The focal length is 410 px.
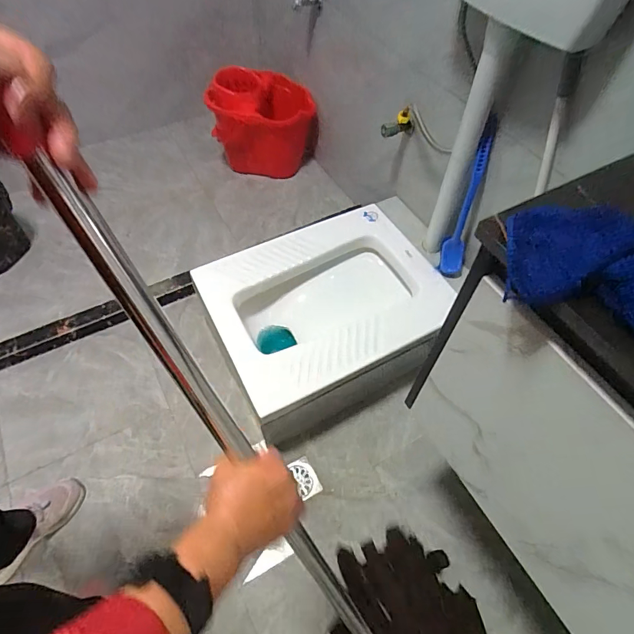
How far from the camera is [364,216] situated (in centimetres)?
124.4

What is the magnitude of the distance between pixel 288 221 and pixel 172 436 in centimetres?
83.8

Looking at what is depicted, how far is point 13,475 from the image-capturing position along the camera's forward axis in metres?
1.020

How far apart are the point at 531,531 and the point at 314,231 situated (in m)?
0.878

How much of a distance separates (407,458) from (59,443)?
0.895 m

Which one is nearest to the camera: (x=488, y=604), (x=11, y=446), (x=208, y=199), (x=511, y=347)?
(x=511, y=347)

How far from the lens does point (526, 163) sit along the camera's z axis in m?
0.872

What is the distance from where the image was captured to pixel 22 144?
0.263 m

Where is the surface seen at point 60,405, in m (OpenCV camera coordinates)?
(-0.693, 0.240, 1.120)

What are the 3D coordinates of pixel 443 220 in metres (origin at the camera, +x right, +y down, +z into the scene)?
(0.332, -0.252, 1.069)

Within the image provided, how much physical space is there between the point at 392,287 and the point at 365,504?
57.2cm

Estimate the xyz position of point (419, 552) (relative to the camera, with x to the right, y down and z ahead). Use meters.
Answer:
(0.238, 0.546, 0.948)

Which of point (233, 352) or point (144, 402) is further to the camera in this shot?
point (144, 402)

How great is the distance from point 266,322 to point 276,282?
0.128 meters

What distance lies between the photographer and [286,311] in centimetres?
118.1

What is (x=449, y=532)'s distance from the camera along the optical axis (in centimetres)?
95.9

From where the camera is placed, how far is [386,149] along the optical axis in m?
1.302

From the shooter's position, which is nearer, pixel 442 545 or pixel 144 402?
pixel 442 545

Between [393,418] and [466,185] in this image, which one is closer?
[466,185]

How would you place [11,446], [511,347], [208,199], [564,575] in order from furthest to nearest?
[208,199] → [11,446] → [564,575] → [511,347]

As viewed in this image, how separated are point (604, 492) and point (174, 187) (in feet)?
5.190

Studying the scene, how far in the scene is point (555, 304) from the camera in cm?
33.3

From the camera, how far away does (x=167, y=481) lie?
1.019 m
